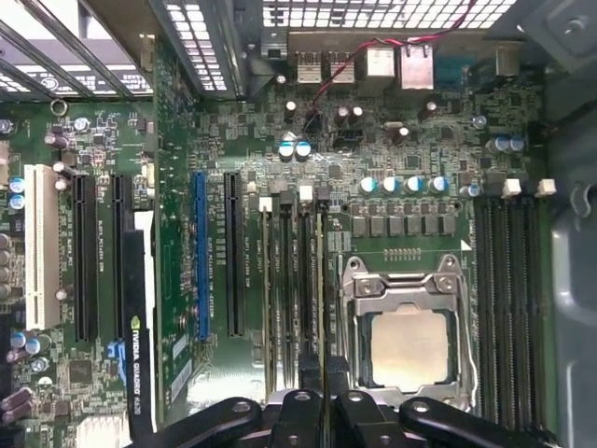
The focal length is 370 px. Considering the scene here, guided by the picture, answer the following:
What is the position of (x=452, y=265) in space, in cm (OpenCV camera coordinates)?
(9.1, 2.1, 21.5)

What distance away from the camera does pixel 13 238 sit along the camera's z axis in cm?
20.0

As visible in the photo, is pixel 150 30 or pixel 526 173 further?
pixel 526 173

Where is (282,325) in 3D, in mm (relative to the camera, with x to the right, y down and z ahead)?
(-8, 54, 207)

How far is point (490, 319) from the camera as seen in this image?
0.695 feet

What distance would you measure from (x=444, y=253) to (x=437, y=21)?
0.398 ft

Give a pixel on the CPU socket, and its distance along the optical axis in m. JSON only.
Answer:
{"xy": [405, 345], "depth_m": 0.205}

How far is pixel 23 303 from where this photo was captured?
0.650ft

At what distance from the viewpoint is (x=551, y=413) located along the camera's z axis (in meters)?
0.213

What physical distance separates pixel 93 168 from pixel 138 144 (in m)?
0.028

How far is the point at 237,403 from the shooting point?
4.21 inches

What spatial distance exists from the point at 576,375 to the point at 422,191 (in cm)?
13.4

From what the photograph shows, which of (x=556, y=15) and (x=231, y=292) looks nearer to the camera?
(x=556, y=15)

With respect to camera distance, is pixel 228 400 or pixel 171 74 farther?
pixel 171 74

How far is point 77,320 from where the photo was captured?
0.639 feet

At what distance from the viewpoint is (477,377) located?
0.213 meters

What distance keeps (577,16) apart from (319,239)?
147 millimetres

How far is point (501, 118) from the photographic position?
0.719 ft
